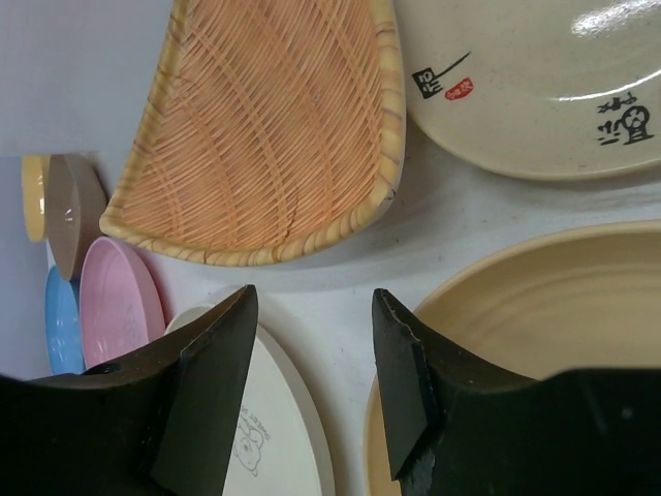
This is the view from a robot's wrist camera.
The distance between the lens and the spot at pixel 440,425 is 2.4 inches.
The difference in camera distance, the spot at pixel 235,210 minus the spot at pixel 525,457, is 8.1 inches.
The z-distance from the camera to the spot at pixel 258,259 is 8.0 inches.
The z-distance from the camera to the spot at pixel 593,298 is 5.2 inches.
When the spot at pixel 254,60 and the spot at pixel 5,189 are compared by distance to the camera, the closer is the spot at pixel 254,60.
